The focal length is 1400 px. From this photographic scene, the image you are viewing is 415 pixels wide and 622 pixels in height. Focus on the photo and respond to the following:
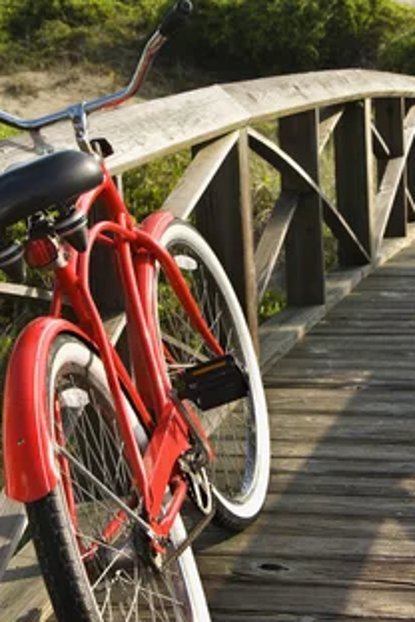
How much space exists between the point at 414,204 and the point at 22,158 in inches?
206

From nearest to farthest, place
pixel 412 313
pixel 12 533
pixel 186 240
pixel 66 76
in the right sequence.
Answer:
pixel 12 533, pixel 186 240, pixel 412 313, pixel 66 76

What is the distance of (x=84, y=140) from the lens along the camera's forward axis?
2.53 m

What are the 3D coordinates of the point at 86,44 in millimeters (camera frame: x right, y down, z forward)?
(-1661, -3668, 19143)

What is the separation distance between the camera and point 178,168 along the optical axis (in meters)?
7.43

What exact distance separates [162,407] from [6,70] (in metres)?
15.7

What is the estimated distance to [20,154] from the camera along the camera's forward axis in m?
2.68

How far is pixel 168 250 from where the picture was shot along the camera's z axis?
10.3 feet

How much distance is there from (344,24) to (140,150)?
15233 millimetres

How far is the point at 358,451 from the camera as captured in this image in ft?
12.4

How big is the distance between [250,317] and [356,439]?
615 millimetres

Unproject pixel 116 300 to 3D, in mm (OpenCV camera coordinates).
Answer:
(-202, -24, 3111)

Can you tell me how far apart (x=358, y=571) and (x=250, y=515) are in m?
0.36

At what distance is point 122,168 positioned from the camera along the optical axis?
10.1ft

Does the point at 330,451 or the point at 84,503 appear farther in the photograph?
the point at 330,451

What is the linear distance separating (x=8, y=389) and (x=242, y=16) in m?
17.1

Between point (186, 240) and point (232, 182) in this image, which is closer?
point (186, 240)

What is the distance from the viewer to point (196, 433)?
269 cm

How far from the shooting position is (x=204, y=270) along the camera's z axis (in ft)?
11.3

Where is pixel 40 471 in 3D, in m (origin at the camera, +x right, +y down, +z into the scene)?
(-0.23, 0.22, 1.93)

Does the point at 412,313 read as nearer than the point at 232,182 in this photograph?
No

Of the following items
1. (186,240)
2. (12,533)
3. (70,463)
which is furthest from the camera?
(186,240)

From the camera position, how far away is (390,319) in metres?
5.40
